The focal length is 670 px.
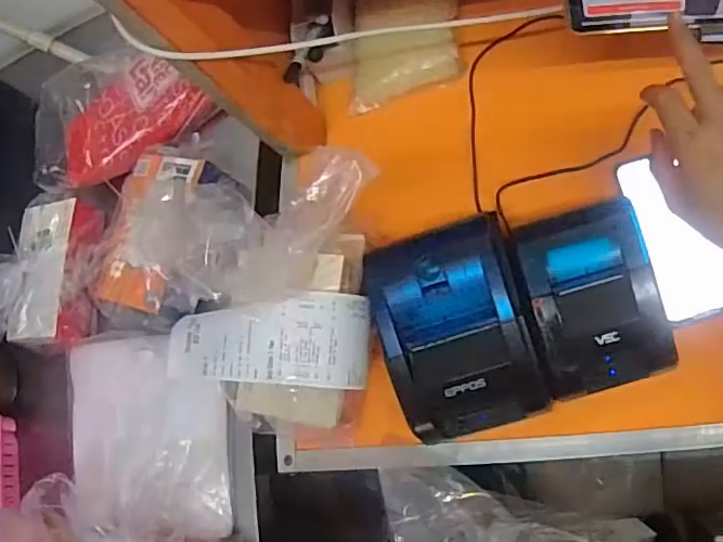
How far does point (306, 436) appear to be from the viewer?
0.643 meters

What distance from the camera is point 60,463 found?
854 millimetres

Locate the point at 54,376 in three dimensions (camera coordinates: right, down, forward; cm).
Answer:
(-44.4, 12.8, 86.6)

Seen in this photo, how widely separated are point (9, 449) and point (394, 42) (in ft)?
2.368

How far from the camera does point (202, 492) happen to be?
646 mm

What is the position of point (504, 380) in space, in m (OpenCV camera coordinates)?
(0.114, 0.088, 0.525)

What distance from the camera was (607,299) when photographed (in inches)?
19.95

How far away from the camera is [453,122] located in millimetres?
673

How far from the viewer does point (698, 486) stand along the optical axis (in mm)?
1184

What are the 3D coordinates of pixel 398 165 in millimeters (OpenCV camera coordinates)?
(35, -107, 679)

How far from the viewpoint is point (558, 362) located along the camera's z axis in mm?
517

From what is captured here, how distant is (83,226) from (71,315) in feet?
0.351

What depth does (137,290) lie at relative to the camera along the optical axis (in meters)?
0.697

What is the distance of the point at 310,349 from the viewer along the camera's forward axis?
1.813 feet
